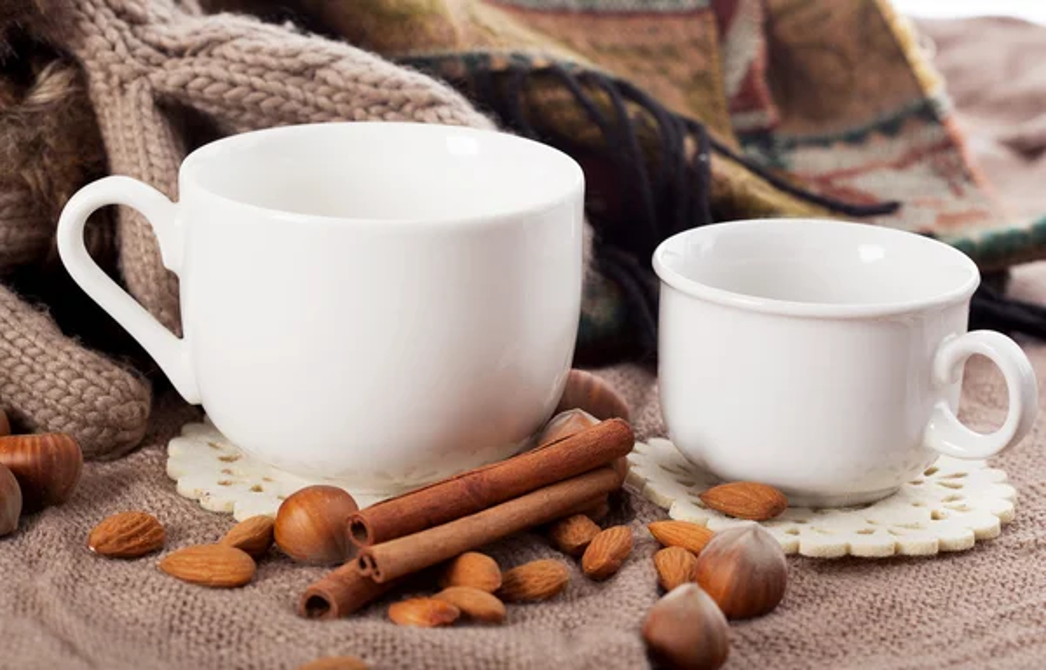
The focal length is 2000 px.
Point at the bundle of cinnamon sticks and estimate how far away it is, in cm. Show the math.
Position in the image: (473, 513)
Edges: (302, 597), (633, 437)
Size in the image = √((633 - 302)² + (597 - 437)²) = 368 px
True size ≈ 9.0 cm
Depth = focal length · true size / size in the image = 2000 · 9.0 / 368 = 48.9 cm
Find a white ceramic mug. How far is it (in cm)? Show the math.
Position in the image: (361, 295)
Edges: (68, 269), (576, 311)
Size in the image = √((576 - 68)² + (311 - 269)²) = 510 px
True size ≈ 12.7 cm
Depth = focal length · true size / size in the image = 2000 · 12.7 / 510 = 49.8 cm
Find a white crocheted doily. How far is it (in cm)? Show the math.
Position in the image: (848, 531)
Edges: (628, 482), (1012, 517)
Size in the image = √((1012 - 628)² + (517 - 482)²) = 386 px
True size ≈ 9.9 cm
Depth = focal length · true size / size in the image = 2000 · 9.9 / 386 = 51.3 cm
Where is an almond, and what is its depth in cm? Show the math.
Position in the image: (210, 566)
Edges: (161, 562), (253, 569)
Size in the image = √((253 - 161)² + (569 - 562)²) = 92 px
True size ≈ 2.2 cm
Depth = focal length · true size / size in the image = 2000 · 2.2 / 92 = 47.8 cm
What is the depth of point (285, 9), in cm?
64.1
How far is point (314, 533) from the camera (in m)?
0.481
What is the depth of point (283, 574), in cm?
48.5
